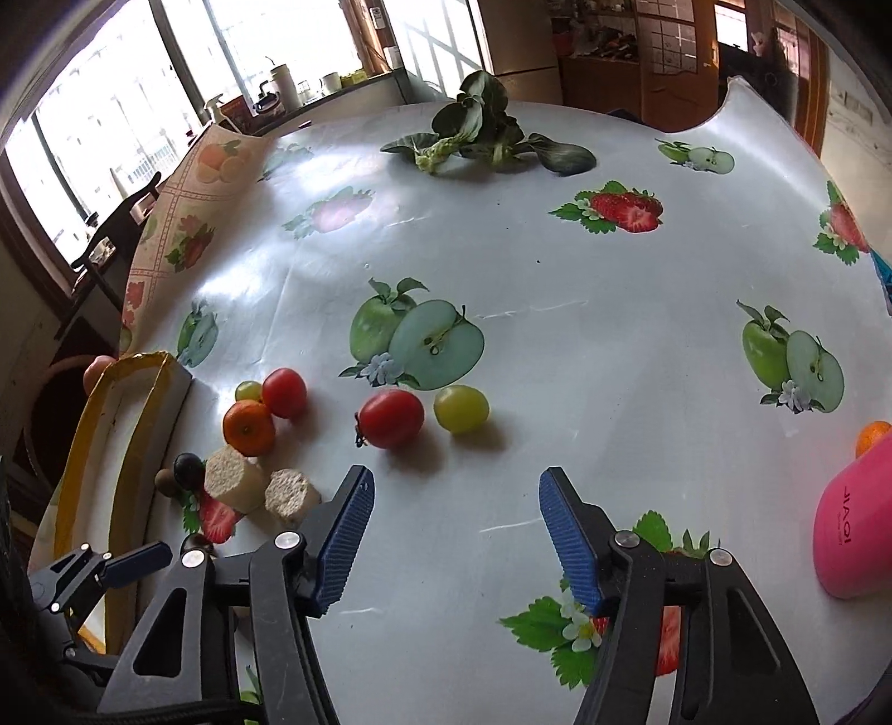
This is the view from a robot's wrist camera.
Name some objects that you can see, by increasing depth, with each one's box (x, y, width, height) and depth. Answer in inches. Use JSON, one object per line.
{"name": "green leafy vegetable", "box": [500, 597, 69, 55], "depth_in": 4.4}
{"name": "green leafy vegetable", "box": [633, 510, 39, 42], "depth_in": 4.8}
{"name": "beige cylindrical food piece", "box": [205, 445, 64, 69], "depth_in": 6.1}
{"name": "beige cylindrical food piece", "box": [265, 469, 57, 55], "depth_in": 6.3}
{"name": "red tomato", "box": [356, 389, 69, 60], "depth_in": 6.4}
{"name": "dark brown round fruit", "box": [180, 533, 35, 24], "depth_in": 6.5}
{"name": "orange fruit", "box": [222, 399, 53, 58], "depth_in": 7.1}
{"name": "dark brown round fruit", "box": [173, 452, 32, 40], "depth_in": 7.3}
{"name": "red tomato", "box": [261, 368, 46, 51], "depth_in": 7.5}
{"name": "green leafy vegetable", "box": [381, 70, 215, 106], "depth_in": 10.3}

